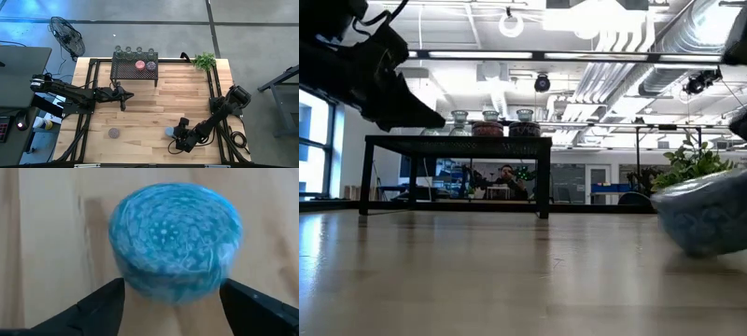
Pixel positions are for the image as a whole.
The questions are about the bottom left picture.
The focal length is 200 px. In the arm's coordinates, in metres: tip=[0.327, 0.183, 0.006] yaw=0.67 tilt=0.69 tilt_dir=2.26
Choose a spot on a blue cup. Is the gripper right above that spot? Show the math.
Blue cup: pixel (175, 242)
Spot straight below the gripper: (176, 286)
Offset right in the picture ≈ -0.002 m
Offset up in the picture ≈ 0.013 m
Picture right, in the arm's axes = (cos(yaw), sin(yaw)) = (cos(0.67), sin(0.67)) = (0.784, 0.621)
Picture up, in the arm's axes = (-sin(yaw), cos(yaw)) = (-0.621, 0.784)
Move = offset right × picture right + offset up × picture up = -0.002 × (0.784, 0.621) + 0.013 × (-0.621, 0.784) = (-0.010, 0.009) m
New position = tip + move = (0.327, 0.183) + (-0.010, 0.009) = (0.317, 0.192) m
Length of the move = √((-0.010)² + 0.009²) = 0.013 m
Lined up (within 0.02 m)? 0.013 < 0.02, so yes
